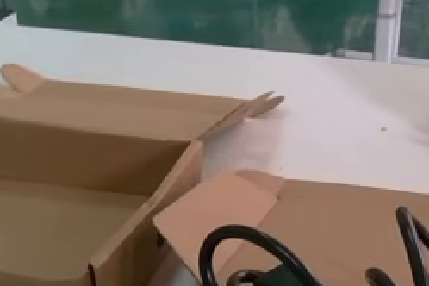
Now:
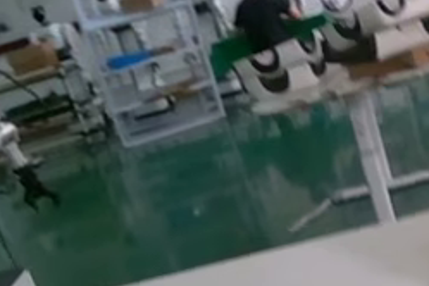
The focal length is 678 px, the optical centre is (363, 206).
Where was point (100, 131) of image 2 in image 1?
out of view
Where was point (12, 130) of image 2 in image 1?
out of view
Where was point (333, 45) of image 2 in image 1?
out of view
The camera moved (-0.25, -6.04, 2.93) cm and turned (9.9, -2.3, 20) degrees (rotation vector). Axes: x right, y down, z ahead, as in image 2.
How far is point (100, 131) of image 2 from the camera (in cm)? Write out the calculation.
In image 1: out of view, so can't triangulate
Depth by eye ≈ 605.6 cm
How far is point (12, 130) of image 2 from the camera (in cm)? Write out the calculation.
In image 1: out of view, so can't triangulate
Depth by eye ≈ 258.4 cm
